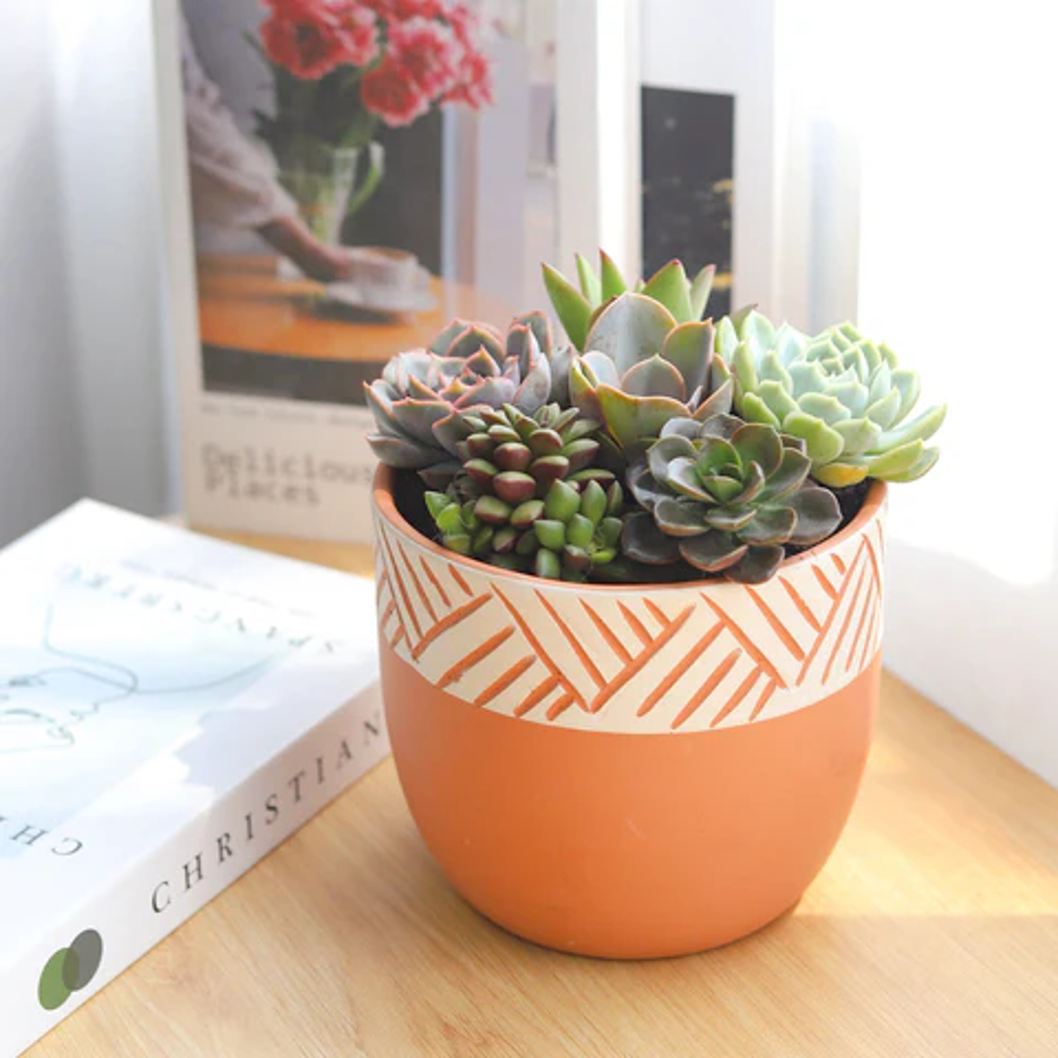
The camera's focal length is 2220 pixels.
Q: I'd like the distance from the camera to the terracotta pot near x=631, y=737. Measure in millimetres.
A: 627
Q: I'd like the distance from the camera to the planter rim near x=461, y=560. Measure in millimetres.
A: 629
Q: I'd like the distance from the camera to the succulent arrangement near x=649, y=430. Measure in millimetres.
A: 642
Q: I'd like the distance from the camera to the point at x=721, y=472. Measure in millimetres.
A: 618
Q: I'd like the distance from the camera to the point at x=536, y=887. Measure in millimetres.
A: 662
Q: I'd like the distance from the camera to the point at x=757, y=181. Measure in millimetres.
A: 864
